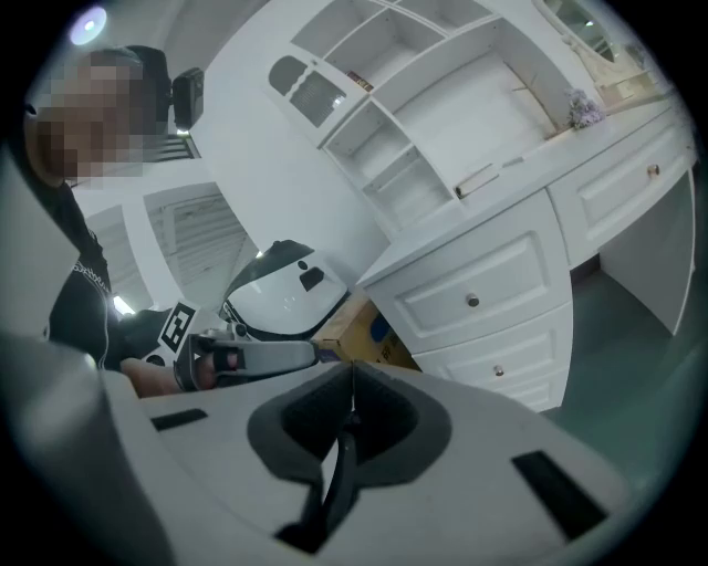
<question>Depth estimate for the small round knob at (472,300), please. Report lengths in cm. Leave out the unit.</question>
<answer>27.4</answer>
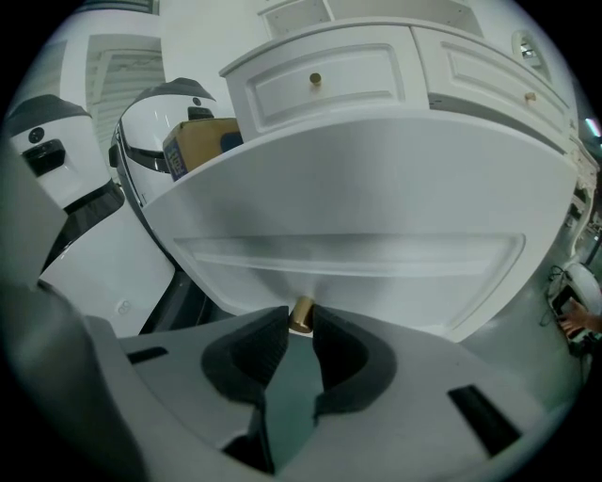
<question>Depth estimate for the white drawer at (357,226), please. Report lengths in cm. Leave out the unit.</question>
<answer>7.4</answer>
